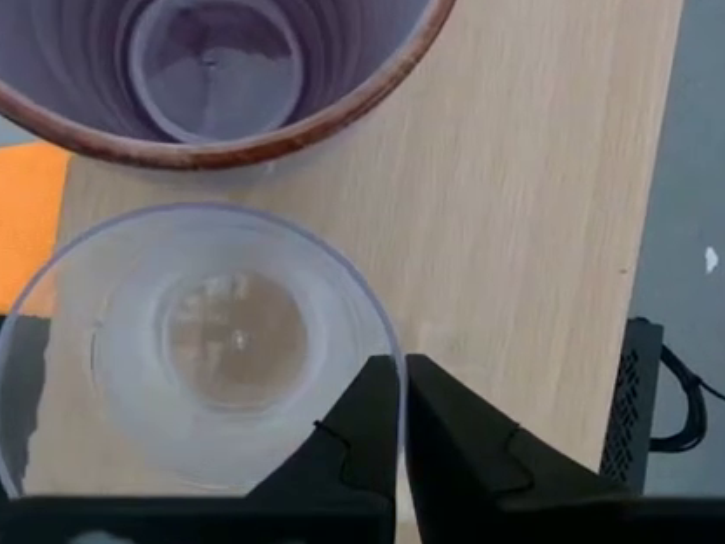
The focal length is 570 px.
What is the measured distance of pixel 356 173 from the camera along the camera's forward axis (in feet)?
0.62

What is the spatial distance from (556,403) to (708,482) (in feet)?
4.87

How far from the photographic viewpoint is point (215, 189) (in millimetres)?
179

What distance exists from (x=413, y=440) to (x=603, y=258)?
14.5 centimetres

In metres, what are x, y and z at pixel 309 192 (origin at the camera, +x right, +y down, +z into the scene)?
(-0.018, -0.026, 0.185)

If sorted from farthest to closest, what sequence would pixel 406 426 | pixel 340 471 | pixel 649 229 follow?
1. pixel 649 229
2. pixel 406 426
3. pixel 340 471

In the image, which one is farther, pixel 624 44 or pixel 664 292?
pixel 664 292

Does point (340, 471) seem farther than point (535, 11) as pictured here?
No

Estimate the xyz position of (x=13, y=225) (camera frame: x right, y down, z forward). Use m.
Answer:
(-0.185, -0.024, 0.292)

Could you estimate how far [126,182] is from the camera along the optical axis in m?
0.17

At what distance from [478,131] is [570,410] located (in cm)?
10.5

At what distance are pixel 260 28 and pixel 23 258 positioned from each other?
0.672ft

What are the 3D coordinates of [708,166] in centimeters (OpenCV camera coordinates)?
(81.1, -24.7, 135.6)

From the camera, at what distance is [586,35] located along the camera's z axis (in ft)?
0.66

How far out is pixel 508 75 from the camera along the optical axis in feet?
0.65

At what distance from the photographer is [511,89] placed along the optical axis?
19.7 centimetres

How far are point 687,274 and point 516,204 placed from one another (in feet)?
4.45

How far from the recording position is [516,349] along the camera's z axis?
202mm

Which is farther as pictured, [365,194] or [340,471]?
[365,194]

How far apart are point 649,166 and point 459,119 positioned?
7.4cm

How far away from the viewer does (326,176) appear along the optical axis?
0.610 feet

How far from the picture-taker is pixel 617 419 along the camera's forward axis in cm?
68.5

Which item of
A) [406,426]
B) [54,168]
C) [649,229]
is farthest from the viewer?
[649,229]
